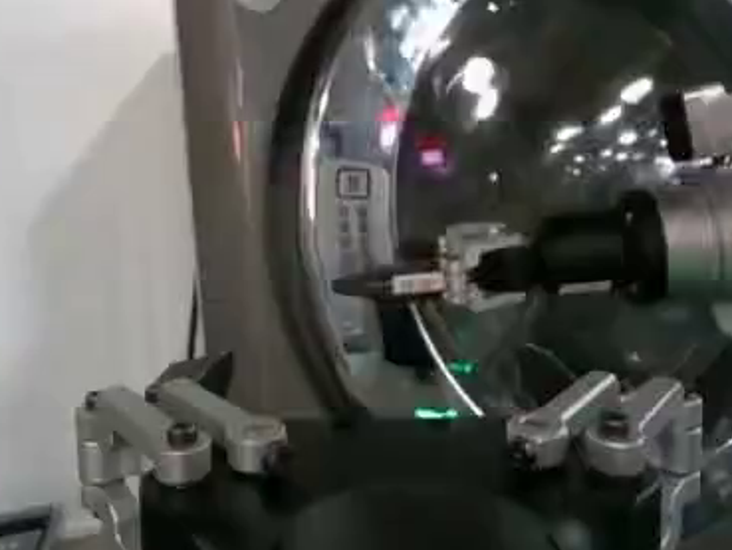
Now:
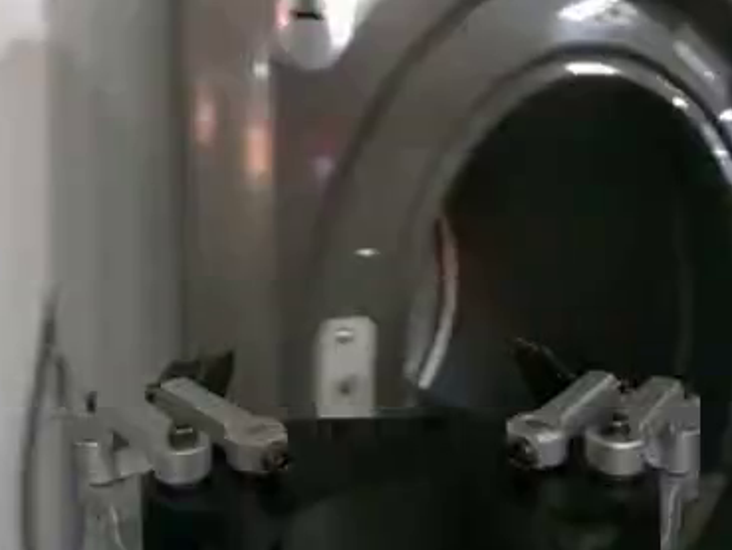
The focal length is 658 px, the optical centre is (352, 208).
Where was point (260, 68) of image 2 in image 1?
[227, 22]
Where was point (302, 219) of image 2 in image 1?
[264, 114]
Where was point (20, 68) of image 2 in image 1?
[165, 76]
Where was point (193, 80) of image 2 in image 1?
[186, 31]
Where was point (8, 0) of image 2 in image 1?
[153, 25]
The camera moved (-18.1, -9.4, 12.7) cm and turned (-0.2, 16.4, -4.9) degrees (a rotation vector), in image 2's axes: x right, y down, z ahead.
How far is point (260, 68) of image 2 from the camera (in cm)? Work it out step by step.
In image 1: (227, 22)
Lens distortion: small
Without the rotation = (227, 22) rotated by (0.2, -16.4, 4.9) degrees = (34, -19)
Shift in x = 34 - 260 = -226 px
Pixels from centre = 34 - 352 = -318 px
Depth = (focal length * move right - pixels from centre * move ahead) / shift = (658 * (-18.1) - (-318) * 12.7) / (-226) = (-11909.8 - (-4038.6)) / (-226) = -7871.2 / (-226) = 34.8 cm
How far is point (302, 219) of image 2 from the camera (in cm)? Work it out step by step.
In image 1: (264, 114)
Lens distortion: small
Without the rotation = (264, 114) rotated by (0.2, -16.4, 4.9) degrees = (69, 87)
Shift in x = 69 - 302 = -233 px
Pixels from centre = 69 - 352 = -283 px
Depth = (focal length * move right - pixels from centre * move ahead) / shift = (658 * (-18.1) - (-283) * 12.7) / (-233) = (-11909.8 - (-3594.1)) / (-233) = -8315.7 / (-233) = 35.7 cm
